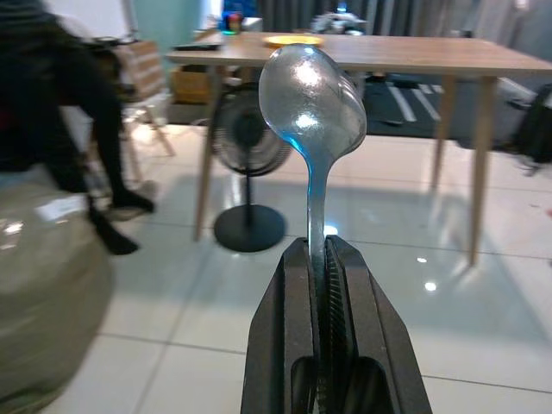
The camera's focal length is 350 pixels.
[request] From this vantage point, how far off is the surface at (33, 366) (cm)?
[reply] 82.1 centimeters
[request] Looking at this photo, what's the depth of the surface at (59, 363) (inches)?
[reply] 34.0 inches
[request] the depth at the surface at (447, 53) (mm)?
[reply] 1059 millimeters
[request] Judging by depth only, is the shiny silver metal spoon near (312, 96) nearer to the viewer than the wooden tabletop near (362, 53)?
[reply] yep
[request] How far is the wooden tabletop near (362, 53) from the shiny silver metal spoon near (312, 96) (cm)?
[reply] 101.2 centimeters
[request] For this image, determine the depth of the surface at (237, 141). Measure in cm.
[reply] 117.9 centimeters
